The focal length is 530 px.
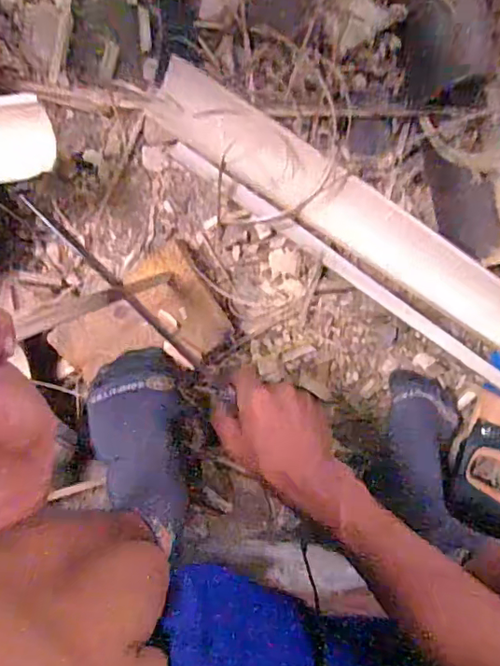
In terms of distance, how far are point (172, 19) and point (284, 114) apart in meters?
0.141

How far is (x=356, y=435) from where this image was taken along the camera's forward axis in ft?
2.024

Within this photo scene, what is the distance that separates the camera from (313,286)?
0.580 meters

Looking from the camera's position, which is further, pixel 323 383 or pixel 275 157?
pixel 323 383

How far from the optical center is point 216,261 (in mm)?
585

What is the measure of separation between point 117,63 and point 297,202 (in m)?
0.224

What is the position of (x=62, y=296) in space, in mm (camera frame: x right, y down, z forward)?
(-201, -37, 570)

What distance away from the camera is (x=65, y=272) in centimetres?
57.1

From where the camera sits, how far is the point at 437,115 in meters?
0.562

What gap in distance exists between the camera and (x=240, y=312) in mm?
590

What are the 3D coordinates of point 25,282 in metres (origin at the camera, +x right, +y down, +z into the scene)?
(-0.236, -0.051, 0.563)

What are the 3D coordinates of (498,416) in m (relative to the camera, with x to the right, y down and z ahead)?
(0.270, 0.092, 0.570)

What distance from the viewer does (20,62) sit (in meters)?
0.551

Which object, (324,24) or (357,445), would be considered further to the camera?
(357,445)

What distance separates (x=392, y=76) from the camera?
1.832 ft

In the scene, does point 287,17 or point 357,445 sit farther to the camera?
point 357,445

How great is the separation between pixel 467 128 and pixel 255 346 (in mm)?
311

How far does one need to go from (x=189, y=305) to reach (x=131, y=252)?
89 mm

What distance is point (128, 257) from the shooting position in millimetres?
574

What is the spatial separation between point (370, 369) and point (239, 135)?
0.938 feet

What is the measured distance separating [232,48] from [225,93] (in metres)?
0.057
